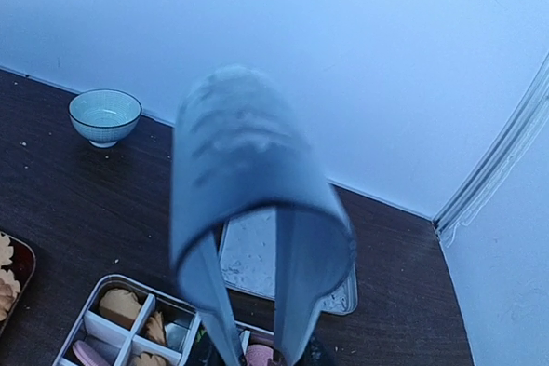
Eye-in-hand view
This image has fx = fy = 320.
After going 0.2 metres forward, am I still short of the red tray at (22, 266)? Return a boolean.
false

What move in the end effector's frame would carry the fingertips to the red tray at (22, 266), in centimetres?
left: 24.4 centimetres, down: 10.2 centimetres and forward: 13.3 centimetres

